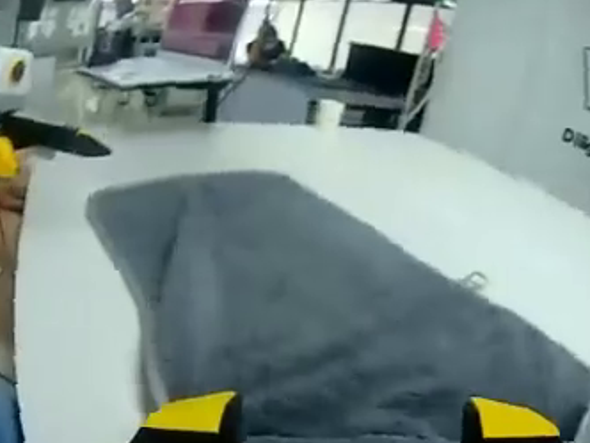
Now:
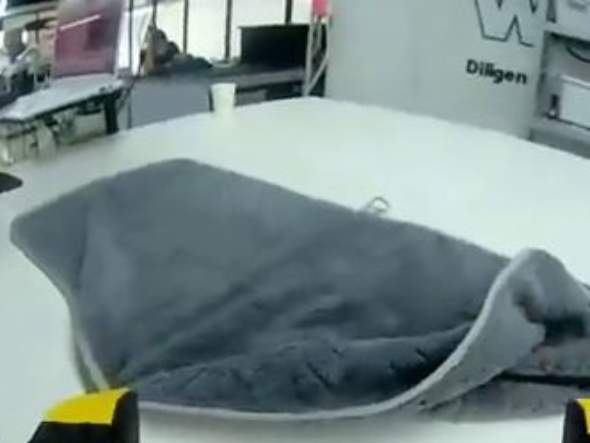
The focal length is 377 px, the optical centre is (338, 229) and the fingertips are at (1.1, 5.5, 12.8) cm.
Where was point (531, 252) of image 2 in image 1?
out of view
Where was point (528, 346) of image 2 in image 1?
out of view
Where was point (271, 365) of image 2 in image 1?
out of view
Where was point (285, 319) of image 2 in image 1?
[381, 395]
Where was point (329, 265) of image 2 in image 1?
[434, 342]
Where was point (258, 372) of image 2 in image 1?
out of view
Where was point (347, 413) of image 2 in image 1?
out of view
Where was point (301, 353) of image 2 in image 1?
out of view
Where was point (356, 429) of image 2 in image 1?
out of view
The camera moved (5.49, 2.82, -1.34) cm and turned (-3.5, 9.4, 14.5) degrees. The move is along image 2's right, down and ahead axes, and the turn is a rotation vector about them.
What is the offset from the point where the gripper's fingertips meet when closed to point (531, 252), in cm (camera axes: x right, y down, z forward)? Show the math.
Match in image 1: out of view, so can't triangulate
Depth by eye ≈ 25.5 cm
Right of the camera ≈ 14.4 cm
Down from the camera ≈ 1.7 cm
From the fingertips = (right, down, depth) - fingertips = (14.4, 1.7, 25.5) - (1.1, 5.5, 12.8) = (13.3, -3.8, 12.7) cm
Is that point where the fingertips would close? no
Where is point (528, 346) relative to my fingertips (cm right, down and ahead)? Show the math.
Match in image 1: out of view, so can't triangulate
Depth by eye ≈ 22.1 cm
Right of the camera ≈ 12.7 cm
Down from the camera ≈ 7.8 cm
From the fingertips = (right, down, depth) - fingertips = (12.7, 7.8, 22.1) - (1.1, 5.5, 12.8) = (11.6, 2.3, 9.3) cm
Is that point where the fingertips would close? no
